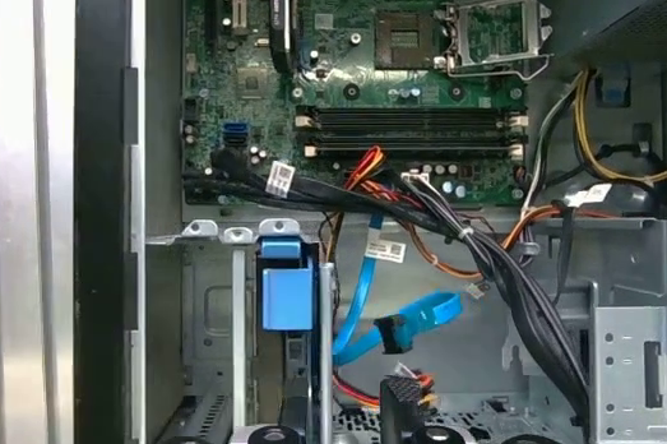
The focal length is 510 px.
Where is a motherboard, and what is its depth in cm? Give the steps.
Position in the image: (356, 22)
Endpoints: (185, 43), (537, 52)
Size in pixels = √((537 − 185)² + (52 − 43)²) = 352 px
Physical size ≈ 24.3 cm
Distance = focal length × physical size / size in pixels = 510 × 24.3 / 352 = 35.2 cm
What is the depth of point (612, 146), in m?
0.371
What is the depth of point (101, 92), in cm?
20.2
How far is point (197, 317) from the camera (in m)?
0.370
